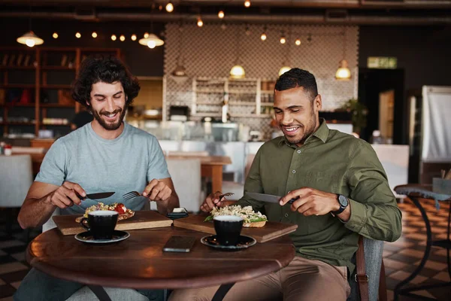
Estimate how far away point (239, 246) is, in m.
1.306
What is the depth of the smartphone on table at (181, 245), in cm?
127.1
